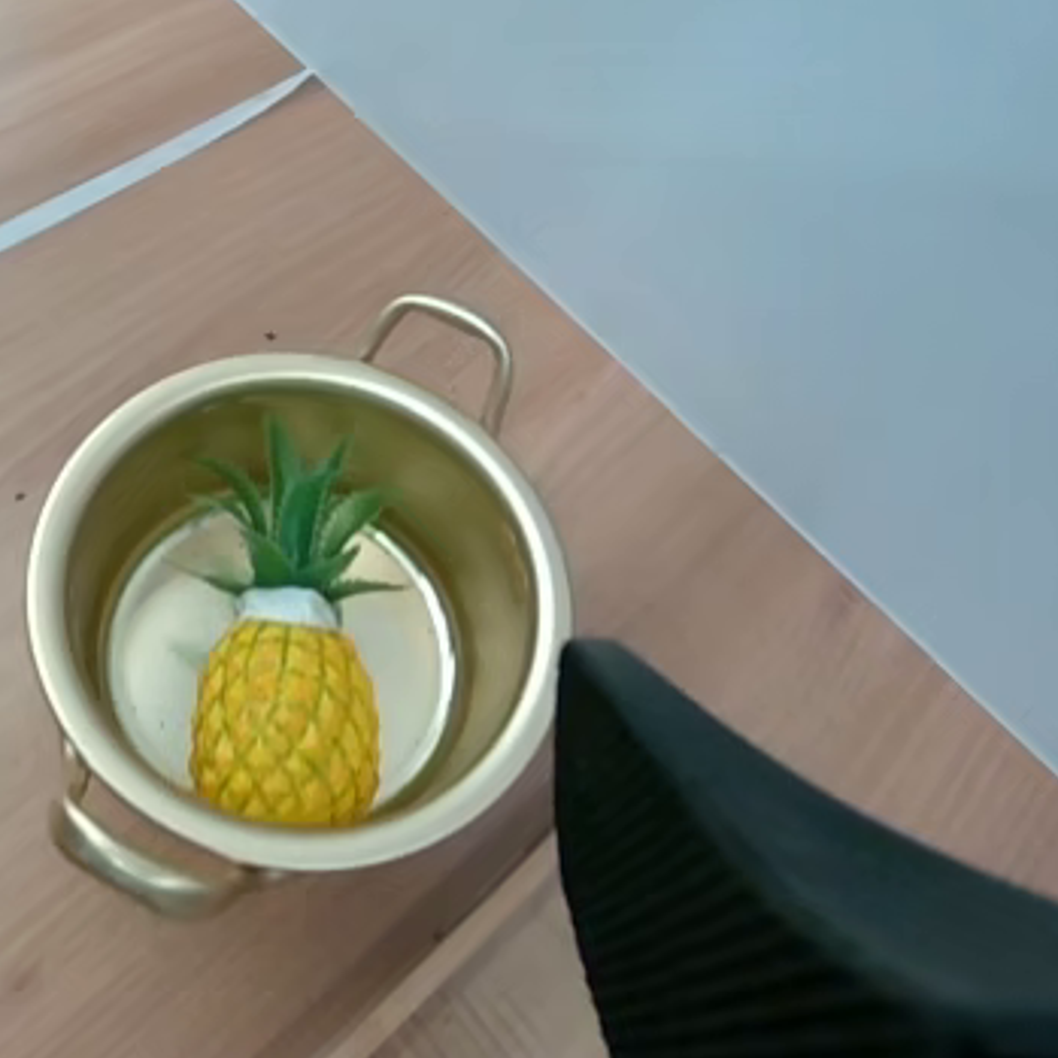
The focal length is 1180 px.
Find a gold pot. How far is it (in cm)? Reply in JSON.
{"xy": [459, 647], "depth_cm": 41.7}
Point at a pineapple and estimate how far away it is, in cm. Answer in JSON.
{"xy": [283, 716], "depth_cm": 34.2}
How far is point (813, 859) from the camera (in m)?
0.07
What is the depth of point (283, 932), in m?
0.37
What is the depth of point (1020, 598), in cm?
41.8
